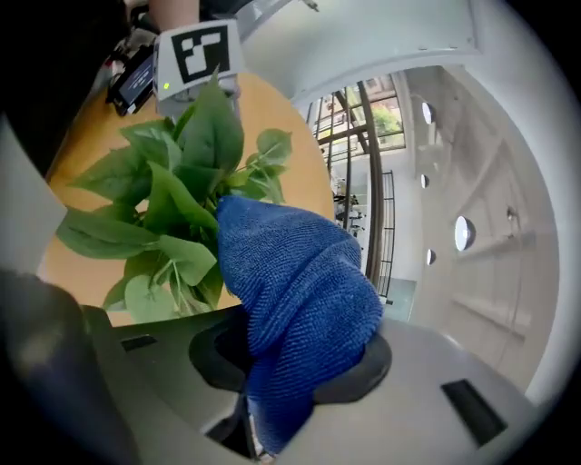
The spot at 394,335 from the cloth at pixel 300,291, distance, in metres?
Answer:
0.054 metres
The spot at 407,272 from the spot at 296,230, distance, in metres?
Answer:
5.468 metres
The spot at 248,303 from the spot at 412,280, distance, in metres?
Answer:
5.517 metres
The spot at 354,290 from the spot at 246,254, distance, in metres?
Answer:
0.062 metres
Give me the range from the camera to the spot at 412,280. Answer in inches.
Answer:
139.1 inches
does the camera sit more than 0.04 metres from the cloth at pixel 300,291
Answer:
yes
